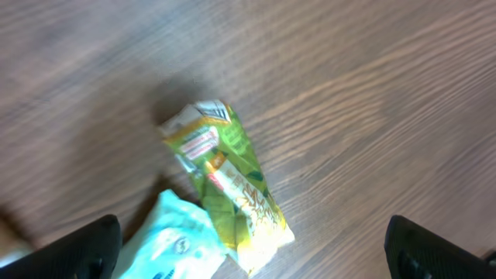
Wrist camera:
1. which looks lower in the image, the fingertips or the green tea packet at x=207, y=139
the fingertips
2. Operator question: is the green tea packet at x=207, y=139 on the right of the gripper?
no
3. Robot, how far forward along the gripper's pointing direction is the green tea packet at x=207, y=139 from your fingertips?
0.08 m
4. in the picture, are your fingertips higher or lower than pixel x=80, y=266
higher
